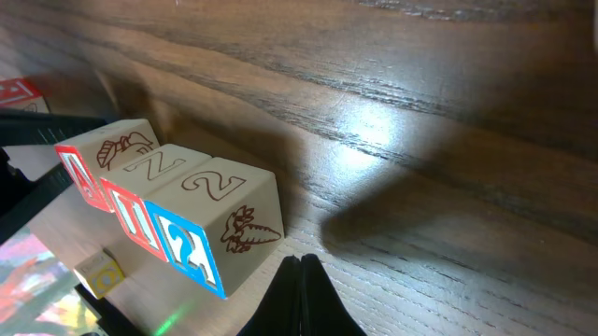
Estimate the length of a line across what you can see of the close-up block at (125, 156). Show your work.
True size ≈ 3.8 cm
Edge pixels: (75, 182), (157, 141)
Size in the image = √((157 - 75)² + (182 - 141)²) = 92 px
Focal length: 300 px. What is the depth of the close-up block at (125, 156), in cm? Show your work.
Depth = focal length · true size / size in the image = 300 · 3.8 / 92 = 12.4 cm
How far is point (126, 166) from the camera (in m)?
0.11
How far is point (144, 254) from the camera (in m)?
0.23
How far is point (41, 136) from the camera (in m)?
0.14
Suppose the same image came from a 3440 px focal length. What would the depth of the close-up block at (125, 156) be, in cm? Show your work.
Depth = focal length · true size / size in the image = 3440 · 3.8 / 92 = 142.1 cm
